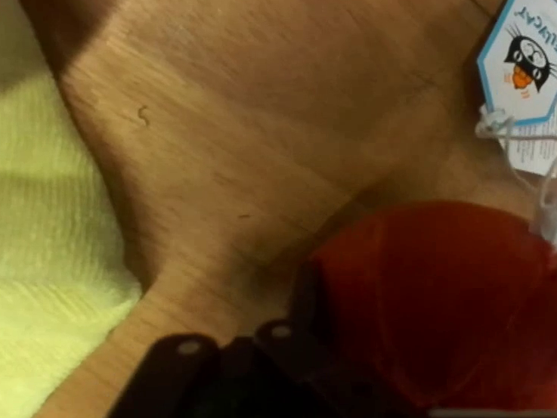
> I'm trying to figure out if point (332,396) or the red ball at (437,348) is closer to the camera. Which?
Point (332,396)
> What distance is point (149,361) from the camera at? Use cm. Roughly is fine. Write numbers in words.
Eleven centimetres
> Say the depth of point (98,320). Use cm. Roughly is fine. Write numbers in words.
Seventeen centimetres
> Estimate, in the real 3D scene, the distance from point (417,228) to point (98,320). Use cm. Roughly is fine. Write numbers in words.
Ten centimetres
